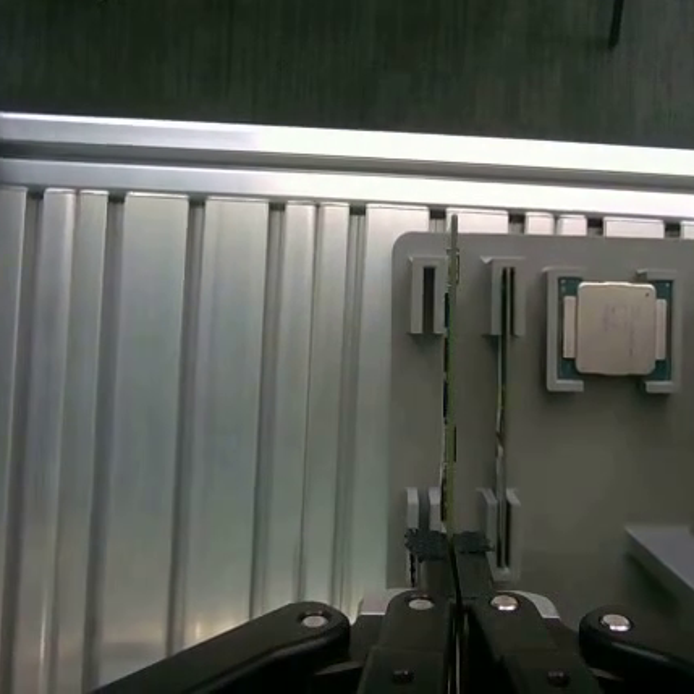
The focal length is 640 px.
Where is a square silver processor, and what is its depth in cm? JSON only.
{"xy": [617, 313], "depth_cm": 29.9}
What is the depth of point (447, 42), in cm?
116.1
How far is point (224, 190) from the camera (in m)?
0.314
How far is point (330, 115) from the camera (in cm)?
114.7
